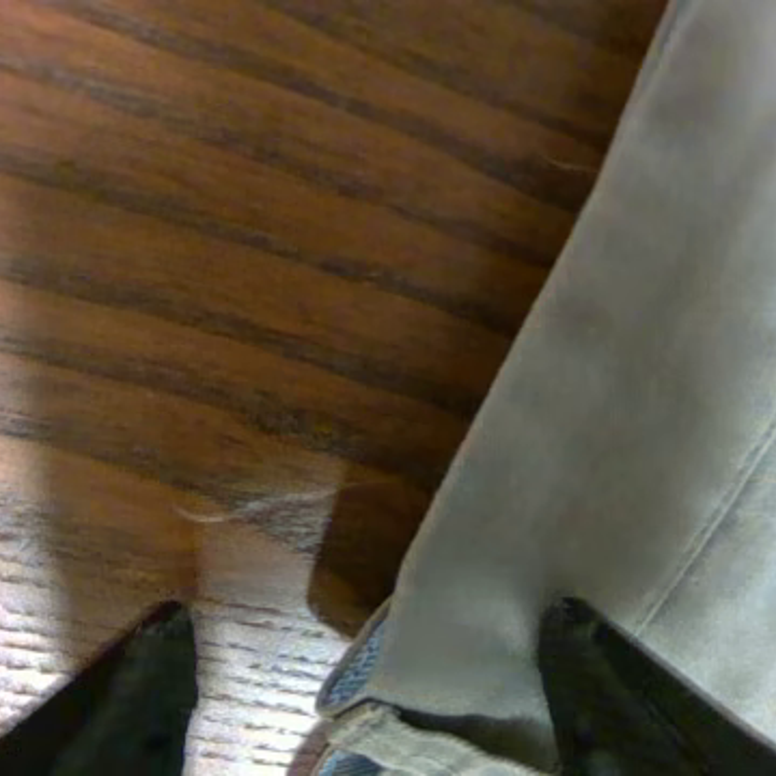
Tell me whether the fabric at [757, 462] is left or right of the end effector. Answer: Relative to the gripper, the fabric at [757, 462] is on the right.
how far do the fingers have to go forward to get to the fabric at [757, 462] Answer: The approach depth from the fingertips to the fabric at [757, 462] is about 16 millimetres.
